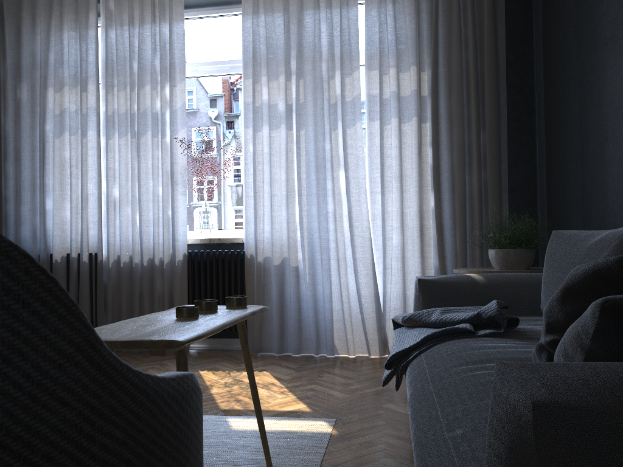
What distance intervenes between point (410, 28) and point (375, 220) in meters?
1.35

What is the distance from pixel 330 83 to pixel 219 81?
1.07 m

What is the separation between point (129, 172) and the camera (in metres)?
4.03

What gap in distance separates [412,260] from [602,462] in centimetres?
324

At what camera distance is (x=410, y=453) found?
1912mm

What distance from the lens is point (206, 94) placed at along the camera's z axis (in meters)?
4.35

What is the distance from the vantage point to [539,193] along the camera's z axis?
3729mm

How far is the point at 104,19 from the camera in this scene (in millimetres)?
4074

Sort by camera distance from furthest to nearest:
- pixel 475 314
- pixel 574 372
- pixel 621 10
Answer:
pixel 621 10 > pixel 475 314 > pixel 574 372

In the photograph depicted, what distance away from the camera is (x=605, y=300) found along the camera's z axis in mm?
646

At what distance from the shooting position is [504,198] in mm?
3623

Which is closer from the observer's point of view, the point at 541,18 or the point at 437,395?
the point at 437,395

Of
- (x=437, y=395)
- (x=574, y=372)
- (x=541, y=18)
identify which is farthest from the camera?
(x=541, y=18)

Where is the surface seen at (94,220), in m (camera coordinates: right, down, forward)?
(-1.65, -0.16, 4.09)

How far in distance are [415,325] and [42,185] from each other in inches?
127

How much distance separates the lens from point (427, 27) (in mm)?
3711

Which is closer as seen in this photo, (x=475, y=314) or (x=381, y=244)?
(x=475, y=314)

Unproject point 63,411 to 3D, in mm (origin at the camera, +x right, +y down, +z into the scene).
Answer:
(-228, 156, 496)

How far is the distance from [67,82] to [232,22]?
1360mm

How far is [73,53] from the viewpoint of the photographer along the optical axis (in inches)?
162

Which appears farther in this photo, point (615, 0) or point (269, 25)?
point (269, 25)

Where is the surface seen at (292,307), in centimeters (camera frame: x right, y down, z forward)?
(-13, 46, 377)

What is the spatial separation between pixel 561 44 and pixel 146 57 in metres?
2.84
